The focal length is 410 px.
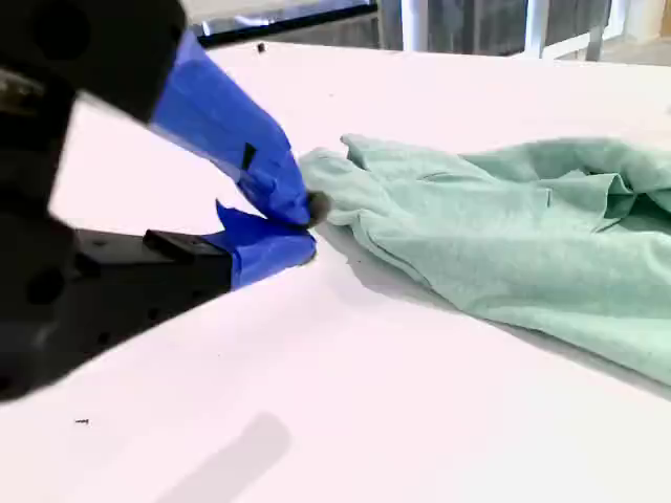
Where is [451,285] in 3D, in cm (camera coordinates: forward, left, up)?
(14.2, -3.9, -1.0)

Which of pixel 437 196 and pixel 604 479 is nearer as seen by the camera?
pixel 604 479

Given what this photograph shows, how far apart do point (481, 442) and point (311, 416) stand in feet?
0.15

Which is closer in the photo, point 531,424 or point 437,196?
point 531,424

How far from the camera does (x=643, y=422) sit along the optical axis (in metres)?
0.10

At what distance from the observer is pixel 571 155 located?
0.600ft

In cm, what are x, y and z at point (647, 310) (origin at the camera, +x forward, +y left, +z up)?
(11.7, -8.8, -1.5)

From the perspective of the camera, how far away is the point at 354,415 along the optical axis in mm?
115

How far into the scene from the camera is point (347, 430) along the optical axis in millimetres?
112

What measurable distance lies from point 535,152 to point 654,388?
121 mm

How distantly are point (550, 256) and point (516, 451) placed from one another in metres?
0.06

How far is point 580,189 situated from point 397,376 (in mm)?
110

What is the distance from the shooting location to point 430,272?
0.481 feet

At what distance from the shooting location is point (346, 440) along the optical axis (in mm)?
109

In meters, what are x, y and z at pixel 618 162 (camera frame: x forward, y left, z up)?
(0.166, -0.113, 0.038)

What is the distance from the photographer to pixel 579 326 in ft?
0.39

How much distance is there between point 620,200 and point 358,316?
0.12 meters

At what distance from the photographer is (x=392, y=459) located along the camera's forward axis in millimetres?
104

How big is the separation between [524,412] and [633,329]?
39mm

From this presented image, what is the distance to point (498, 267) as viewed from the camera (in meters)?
0.13
